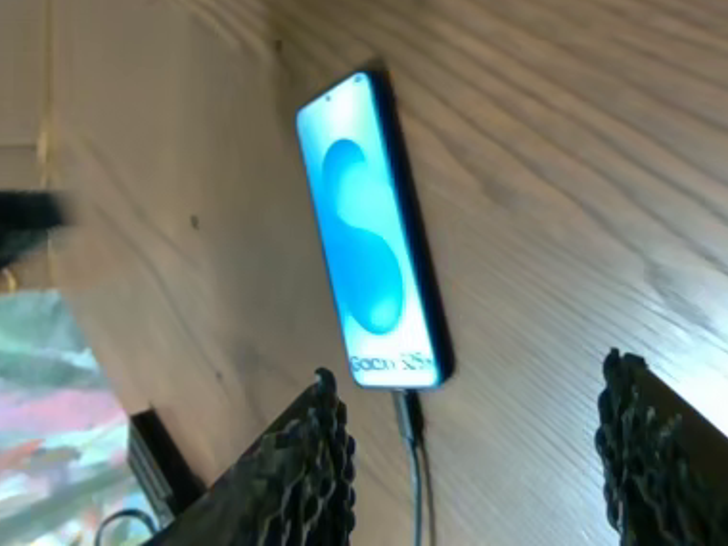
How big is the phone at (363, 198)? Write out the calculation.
Actual span ≈ 15.4 cm
Endpoints: (337, 83), (407, 387)
Apparent span = √((407 - 337)² + (387 - 83)²) = 312 px
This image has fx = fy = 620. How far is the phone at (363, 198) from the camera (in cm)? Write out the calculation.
Distance = focal length · actual span / apparent span = 620 · 15.4 / 312 = 30.6 cm
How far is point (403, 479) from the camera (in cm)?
32.9
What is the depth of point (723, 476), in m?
0.06
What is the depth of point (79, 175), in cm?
68.1
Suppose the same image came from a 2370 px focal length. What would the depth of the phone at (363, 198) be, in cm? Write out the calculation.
Distance = focal length · actual span / apparent span = 2370 · 15.4 / 312 = 117.0 cm
